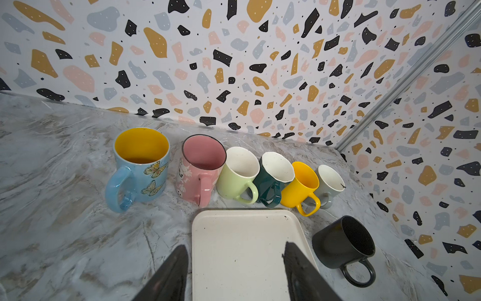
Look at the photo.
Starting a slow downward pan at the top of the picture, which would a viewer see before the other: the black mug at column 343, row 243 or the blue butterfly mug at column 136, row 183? the blue butterfly mug
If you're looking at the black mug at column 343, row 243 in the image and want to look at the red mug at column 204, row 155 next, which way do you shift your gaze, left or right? left
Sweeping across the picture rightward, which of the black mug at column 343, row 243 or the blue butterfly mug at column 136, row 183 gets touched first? the blue butterfly mug
